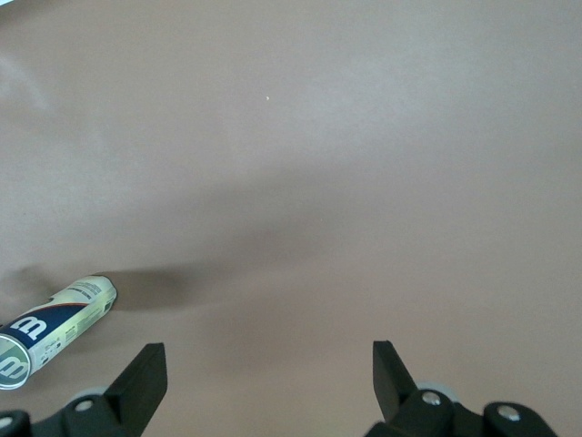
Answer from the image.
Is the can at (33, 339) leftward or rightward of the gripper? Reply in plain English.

Left.

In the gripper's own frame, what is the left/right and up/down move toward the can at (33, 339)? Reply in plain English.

Shift 31.7 cm left and 12.3 cm down.

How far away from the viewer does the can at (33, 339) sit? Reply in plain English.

Around 44.3 cm.

